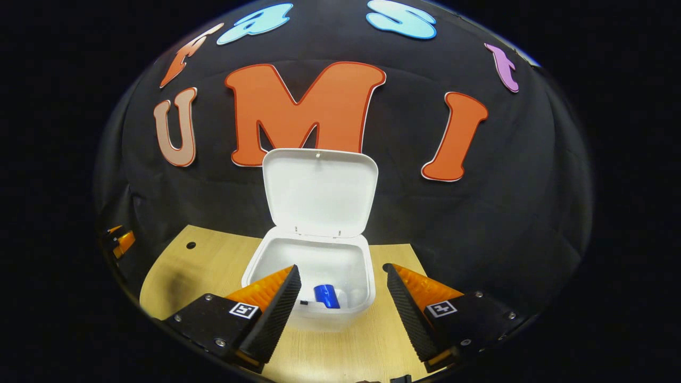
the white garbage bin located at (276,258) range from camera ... 30.6cm.
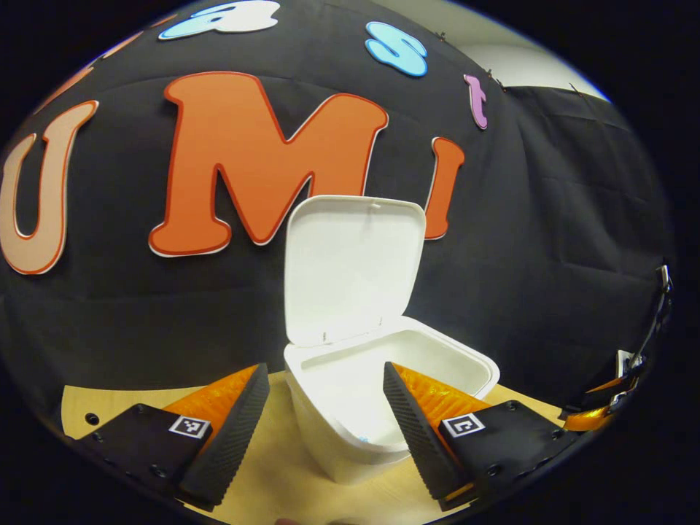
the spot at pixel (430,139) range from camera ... 45.0cm.
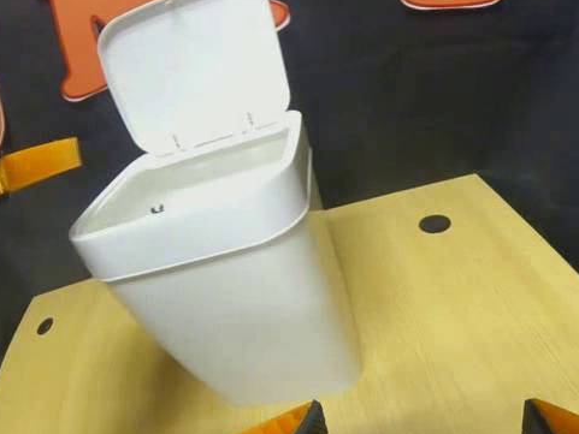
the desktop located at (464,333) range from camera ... 37.8cm.
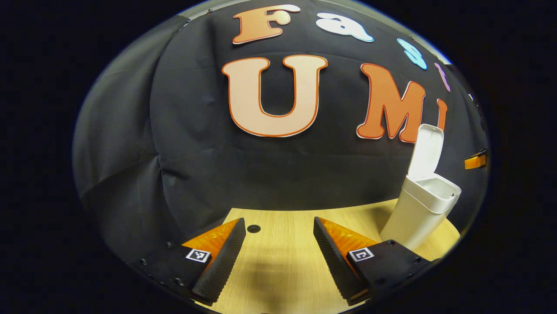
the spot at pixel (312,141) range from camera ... 41.1cm.
